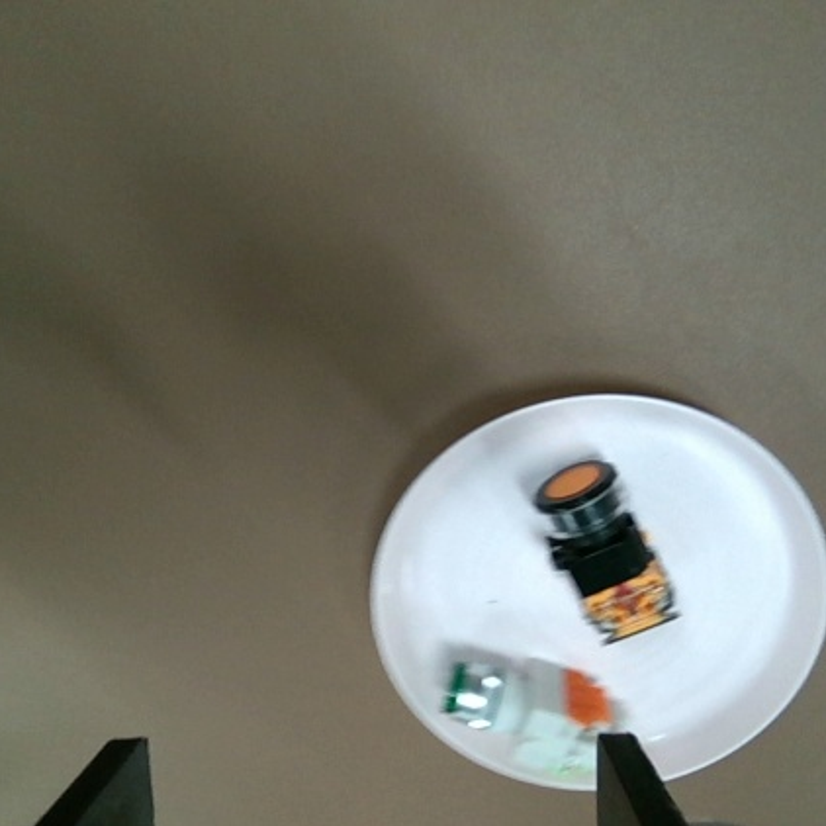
[request] From the camera, how far is the plate at (x=733, y=588) in cm? Tell me briefly.
[reply] Roughly 31.4 centimetres from the viewpoint.
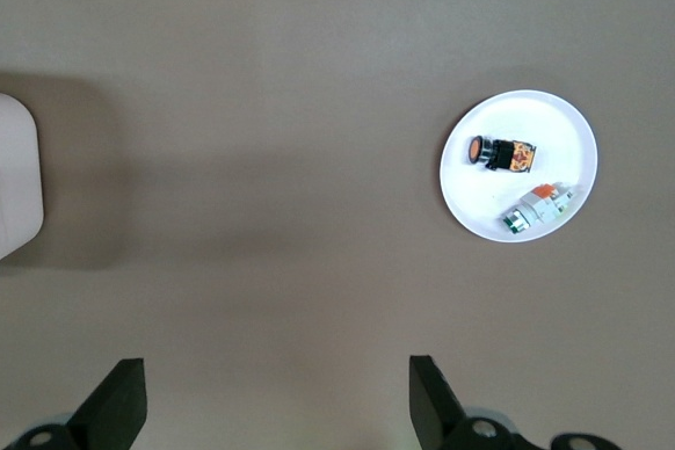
[request] From the camera, how far is the orange switch at (x=496, y=152) in cm? Tell me briefly.
[reply] Roughly 52.0 centimetres from the viewpoint.
